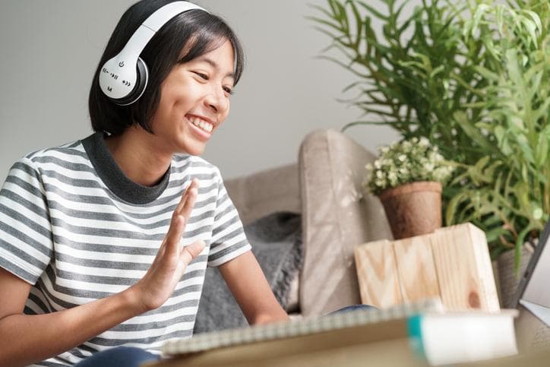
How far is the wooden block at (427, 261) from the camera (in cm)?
168.3
